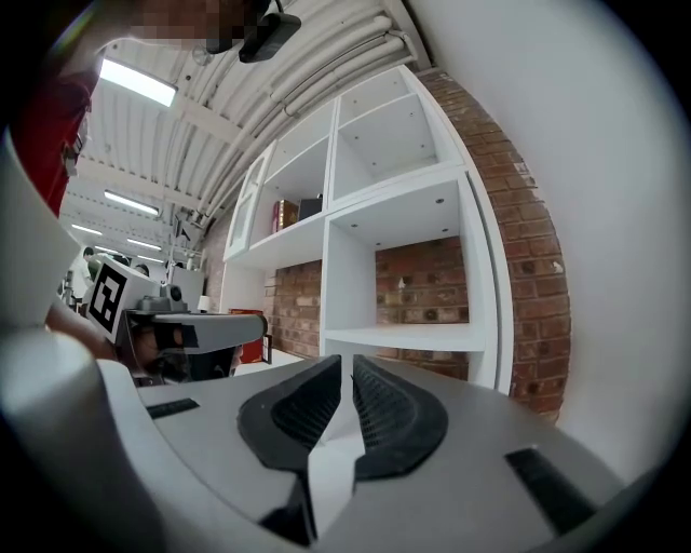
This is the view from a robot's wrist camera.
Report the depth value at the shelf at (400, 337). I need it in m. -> 0.222 metres
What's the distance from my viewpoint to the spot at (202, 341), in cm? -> 11.0 centimetres
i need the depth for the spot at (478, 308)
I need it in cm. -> 21.1 centimetres
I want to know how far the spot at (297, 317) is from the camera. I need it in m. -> 0.822 metres
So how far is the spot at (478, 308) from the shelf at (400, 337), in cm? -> 13.5 centimetres
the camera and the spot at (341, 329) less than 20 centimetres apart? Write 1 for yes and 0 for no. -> 0
